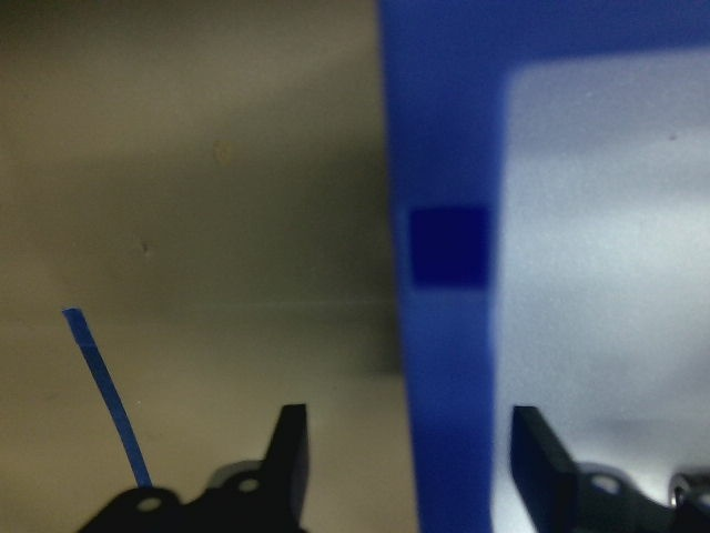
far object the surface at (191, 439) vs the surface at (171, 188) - the surface at (191, 439)
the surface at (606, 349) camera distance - 20.3 centimeters
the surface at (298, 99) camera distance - 18.4 centimeters
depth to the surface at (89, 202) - 21.4 centimeters
